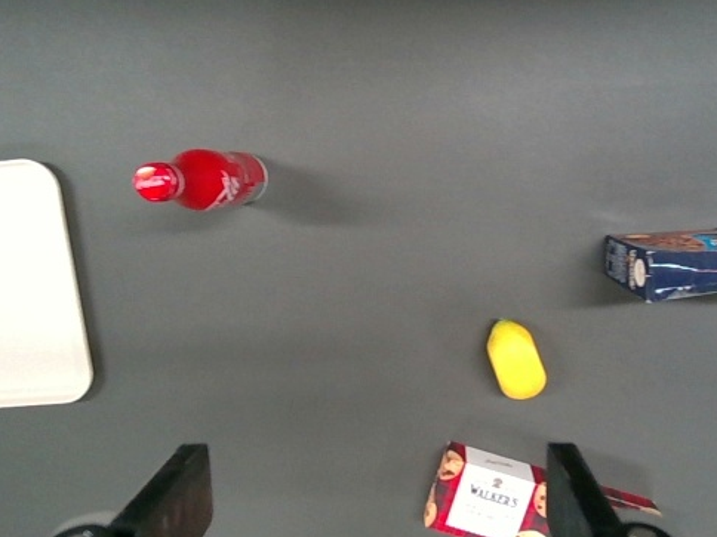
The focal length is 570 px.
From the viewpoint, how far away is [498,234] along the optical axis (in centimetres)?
57.7

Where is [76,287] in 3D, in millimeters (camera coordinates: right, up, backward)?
(-300, -20, -636)

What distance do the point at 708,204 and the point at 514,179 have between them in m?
0.199

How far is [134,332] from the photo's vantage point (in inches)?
25.12

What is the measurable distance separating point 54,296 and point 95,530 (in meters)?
0.605

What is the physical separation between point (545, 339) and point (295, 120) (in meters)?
0.344

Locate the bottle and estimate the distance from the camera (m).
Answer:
[202,178], 0.439 m

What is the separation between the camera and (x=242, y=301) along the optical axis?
619 mm

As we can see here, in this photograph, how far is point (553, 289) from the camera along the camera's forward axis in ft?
1.901

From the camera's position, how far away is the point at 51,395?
0.662m

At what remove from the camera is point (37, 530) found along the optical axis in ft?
2.267

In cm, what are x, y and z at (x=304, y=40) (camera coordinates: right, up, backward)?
(-5.3, 22.7, -56.8)

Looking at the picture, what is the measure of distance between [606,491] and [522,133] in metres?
0.394

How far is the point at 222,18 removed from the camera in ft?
1.880

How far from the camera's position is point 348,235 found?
0.595 metres
